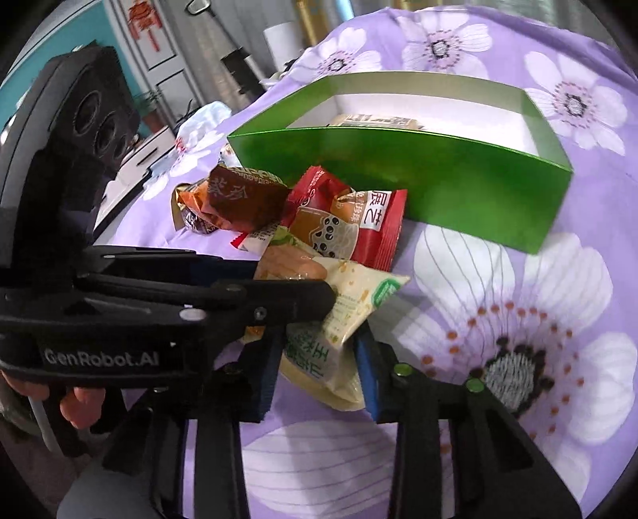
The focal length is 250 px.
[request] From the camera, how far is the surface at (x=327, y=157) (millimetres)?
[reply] 167 mm.
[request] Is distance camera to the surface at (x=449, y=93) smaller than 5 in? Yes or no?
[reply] No.
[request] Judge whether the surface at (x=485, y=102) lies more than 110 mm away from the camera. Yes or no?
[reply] Yes.
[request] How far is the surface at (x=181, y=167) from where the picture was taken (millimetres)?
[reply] 376 mm.
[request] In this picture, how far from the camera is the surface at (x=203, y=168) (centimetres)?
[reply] 34 cm.
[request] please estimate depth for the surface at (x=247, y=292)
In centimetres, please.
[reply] 8 cm.
